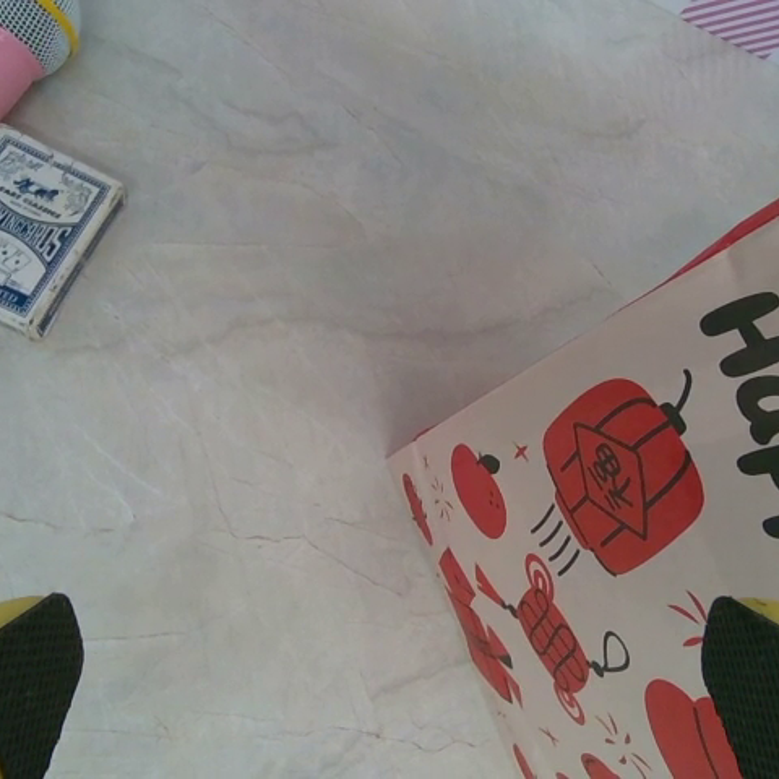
> From the camera's view, which side of the gripper, right or left, is the same side the card deck is on? Answer in JSON.
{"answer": "left"}
> If horizontal pixel positions are counted from the image's right edge, is the card deck's value larger or smaller than the gripper's? Answer in JSON.
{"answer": "larger"}
